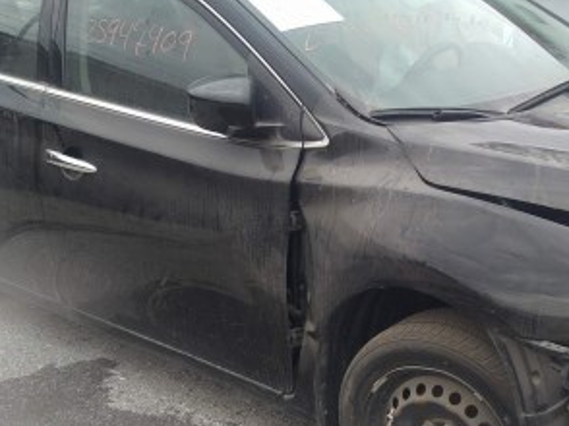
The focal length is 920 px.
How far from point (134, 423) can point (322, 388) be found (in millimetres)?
1001

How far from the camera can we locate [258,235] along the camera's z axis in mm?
2918

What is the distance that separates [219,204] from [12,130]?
3.78 ft

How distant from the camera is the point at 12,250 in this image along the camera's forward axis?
392cm

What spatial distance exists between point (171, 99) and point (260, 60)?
0.42 metres

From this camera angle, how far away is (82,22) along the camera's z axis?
357 centimetres

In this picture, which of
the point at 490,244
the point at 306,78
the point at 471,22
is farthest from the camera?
the point at 471,22

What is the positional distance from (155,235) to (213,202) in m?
0.33

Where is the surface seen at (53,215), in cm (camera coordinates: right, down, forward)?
(-88, 2, 363)

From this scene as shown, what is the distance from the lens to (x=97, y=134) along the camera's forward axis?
11.1ft

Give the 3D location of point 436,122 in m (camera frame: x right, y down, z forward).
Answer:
(0.46, -0.27, 2.76)

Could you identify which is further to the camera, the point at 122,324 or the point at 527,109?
the point at 122,324

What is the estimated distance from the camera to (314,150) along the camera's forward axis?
9.22ft

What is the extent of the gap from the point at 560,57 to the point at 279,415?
5.77 ft

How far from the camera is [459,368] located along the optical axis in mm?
2507

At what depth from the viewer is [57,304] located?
3.84 meters

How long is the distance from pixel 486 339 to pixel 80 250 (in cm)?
171

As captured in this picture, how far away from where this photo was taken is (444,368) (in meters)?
2.55

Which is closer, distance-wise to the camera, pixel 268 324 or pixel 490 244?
pixel 490 244

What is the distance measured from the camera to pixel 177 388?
3.85 m

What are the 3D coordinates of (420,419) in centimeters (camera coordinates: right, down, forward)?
(41, 62, 271)

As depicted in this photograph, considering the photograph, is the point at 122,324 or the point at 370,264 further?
the point at 122,324

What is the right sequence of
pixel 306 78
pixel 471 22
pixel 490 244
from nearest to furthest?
1. pixel 490 244
2. pixel 306 78
3. pixel 471 22
